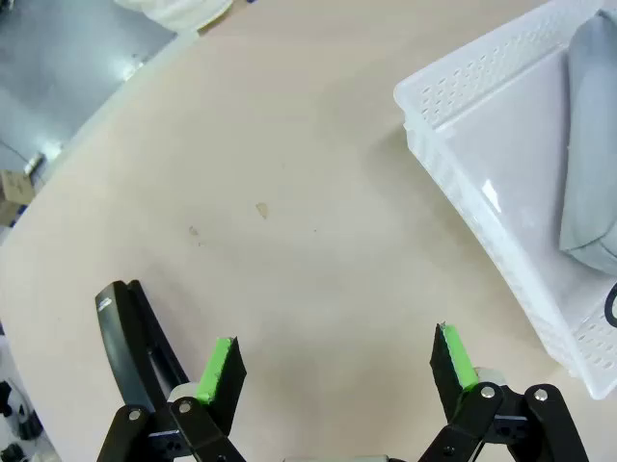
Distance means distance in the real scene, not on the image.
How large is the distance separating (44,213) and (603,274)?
21.24 inches

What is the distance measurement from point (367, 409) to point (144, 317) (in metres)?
0.18

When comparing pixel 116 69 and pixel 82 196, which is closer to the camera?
pixel 82 196

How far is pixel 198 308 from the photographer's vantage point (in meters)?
0.26

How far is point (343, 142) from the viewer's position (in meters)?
0.26

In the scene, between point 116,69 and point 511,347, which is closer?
point 511,347

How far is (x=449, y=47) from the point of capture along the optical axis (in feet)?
0.82

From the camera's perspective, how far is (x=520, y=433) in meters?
0.08

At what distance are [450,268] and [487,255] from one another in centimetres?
2.9

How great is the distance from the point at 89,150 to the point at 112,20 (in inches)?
67.05

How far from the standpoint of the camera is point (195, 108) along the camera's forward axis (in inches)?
11.29

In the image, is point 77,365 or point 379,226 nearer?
point 379,226

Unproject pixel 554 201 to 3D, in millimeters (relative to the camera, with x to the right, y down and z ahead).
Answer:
(187, -26, 218)

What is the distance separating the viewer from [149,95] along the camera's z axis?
0.30 metres

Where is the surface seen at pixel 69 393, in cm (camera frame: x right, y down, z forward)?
(-24.8, 16.3, 27.7)

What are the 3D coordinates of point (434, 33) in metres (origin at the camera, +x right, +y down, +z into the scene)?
(0.109, -0.177, 0.254)

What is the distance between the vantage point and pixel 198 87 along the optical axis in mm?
290

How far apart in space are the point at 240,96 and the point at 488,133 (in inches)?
8.04

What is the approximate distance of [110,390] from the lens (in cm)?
26.7

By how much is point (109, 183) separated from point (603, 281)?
17.30 inches

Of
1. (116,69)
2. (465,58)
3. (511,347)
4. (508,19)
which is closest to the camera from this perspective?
(465,58)

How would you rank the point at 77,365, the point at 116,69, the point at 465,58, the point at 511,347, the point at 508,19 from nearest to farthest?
the point at 465,58, the point at 511,347, the point at 508,19, the point at 77,365, the point at 116,69

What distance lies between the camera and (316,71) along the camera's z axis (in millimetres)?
269
